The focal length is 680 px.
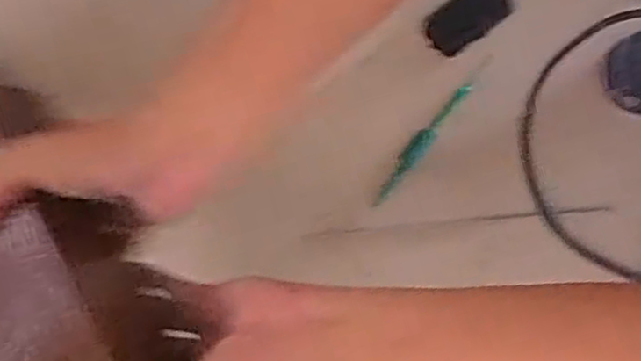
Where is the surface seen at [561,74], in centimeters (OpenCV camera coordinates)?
(26.2, -11.6, 72.0)

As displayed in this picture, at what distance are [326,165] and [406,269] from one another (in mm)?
142

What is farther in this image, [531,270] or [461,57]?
[461,57]

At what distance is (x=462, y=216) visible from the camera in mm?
718

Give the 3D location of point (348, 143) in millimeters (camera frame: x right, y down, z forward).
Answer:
(31, -40, 748)

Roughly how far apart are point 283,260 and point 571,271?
0.975ft

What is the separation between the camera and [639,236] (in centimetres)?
67.0

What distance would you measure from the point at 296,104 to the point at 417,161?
0.35 m

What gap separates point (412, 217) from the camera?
725mm

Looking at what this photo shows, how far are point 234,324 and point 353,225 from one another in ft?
1.00

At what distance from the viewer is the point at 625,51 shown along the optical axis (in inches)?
27.67

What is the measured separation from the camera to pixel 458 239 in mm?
711

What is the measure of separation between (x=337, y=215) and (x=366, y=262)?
5.9 centimetres

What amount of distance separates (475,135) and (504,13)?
154 mm

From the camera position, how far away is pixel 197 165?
42.5cm

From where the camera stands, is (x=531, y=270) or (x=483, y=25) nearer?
(x=531, y=270)

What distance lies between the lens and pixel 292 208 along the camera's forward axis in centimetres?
73.4

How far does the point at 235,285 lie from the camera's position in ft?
1.52

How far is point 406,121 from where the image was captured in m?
0.75

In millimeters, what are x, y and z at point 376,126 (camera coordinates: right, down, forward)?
(62, -59, 747)
